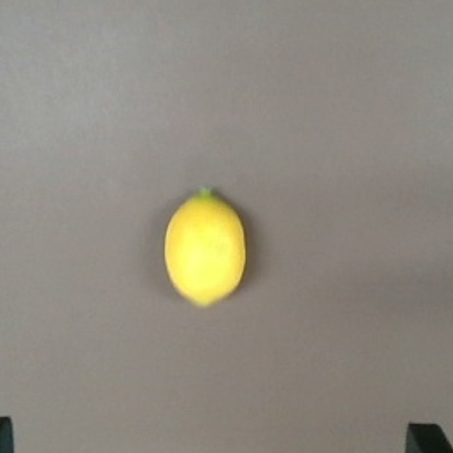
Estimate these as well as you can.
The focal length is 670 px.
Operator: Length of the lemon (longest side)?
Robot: 3.7 inches
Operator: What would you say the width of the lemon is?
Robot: 2.5 inches
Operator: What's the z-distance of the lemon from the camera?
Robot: 20.4 inches
